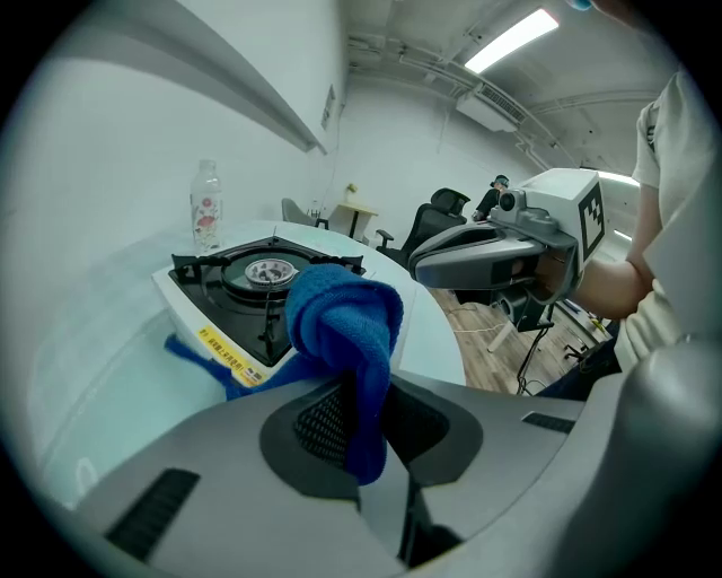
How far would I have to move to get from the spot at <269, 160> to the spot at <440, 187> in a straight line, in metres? approximately 2.651 metres
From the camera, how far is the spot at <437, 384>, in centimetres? approximately 7.5 centimetres
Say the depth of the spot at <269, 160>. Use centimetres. approximately 103.1 centimetres
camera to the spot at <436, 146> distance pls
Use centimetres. approximately 219.8 centimetres
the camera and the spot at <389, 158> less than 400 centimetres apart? yes
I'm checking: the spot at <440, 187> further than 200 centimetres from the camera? yes
